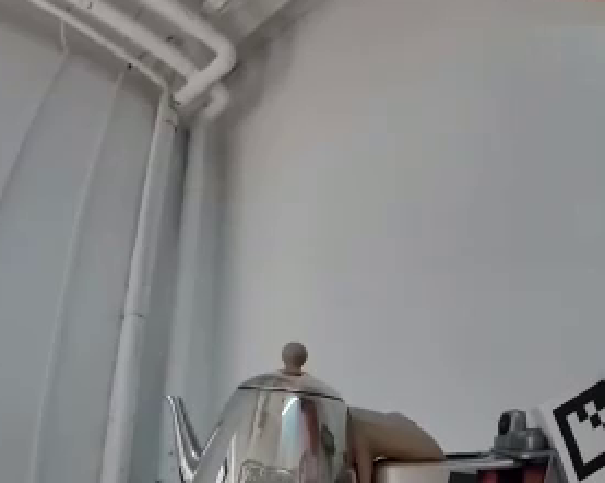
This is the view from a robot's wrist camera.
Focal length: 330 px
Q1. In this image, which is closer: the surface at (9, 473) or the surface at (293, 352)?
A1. The closer one is the surface at (293, 352).

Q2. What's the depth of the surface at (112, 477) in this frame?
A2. Around 69.3 cm.

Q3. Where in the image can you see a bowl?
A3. No bowl in view, so I can't say.

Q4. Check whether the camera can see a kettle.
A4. yep

